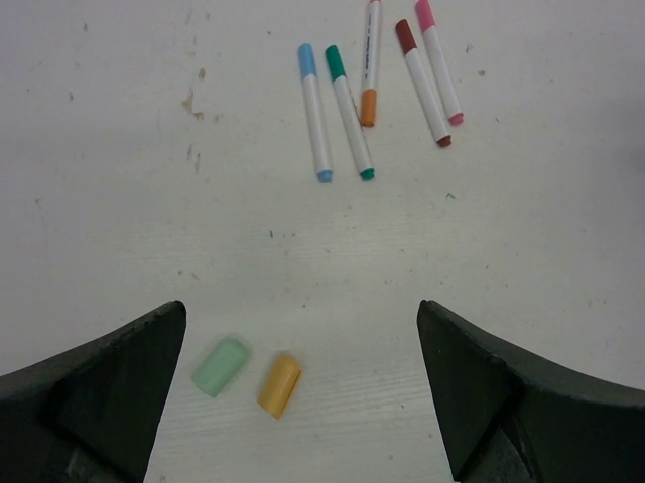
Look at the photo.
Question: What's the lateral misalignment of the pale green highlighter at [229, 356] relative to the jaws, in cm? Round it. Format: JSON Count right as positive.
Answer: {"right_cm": -7}

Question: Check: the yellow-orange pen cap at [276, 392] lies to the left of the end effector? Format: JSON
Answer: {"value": true}

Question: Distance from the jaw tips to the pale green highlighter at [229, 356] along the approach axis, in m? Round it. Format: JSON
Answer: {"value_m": 0.05}

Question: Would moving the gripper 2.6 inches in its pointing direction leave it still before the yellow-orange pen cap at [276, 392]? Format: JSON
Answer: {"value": false}

